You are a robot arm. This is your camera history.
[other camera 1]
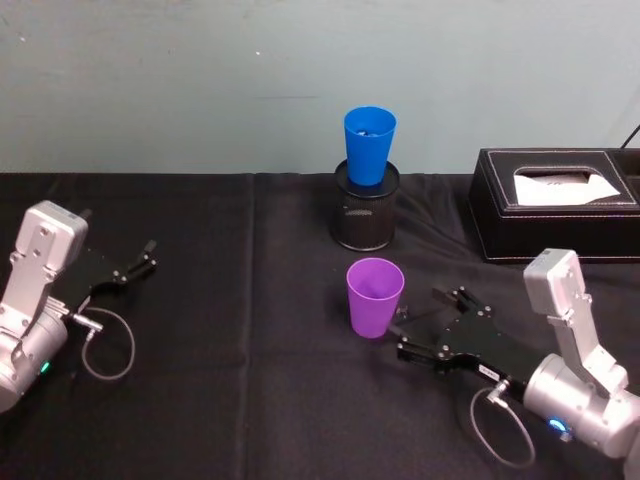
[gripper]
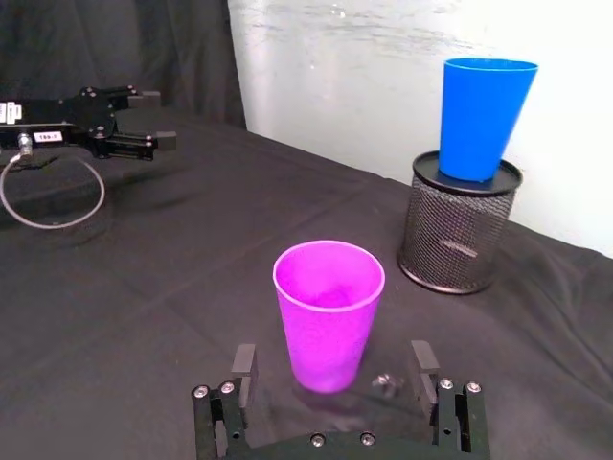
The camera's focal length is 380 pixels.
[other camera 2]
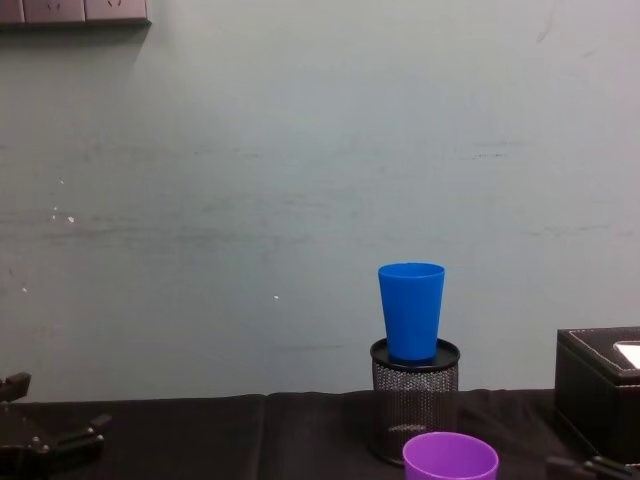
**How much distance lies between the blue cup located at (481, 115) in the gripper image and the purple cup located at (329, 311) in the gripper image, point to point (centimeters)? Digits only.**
17.7

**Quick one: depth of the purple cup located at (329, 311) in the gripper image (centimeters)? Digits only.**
18.6

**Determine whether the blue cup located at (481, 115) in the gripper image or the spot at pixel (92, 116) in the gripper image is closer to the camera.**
blue cup located at (481, 115) in the gripper image

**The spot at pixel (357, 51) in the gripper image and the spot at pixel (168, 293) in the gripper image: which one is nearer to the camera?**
spot at pixel (168, 293) in the gripper image

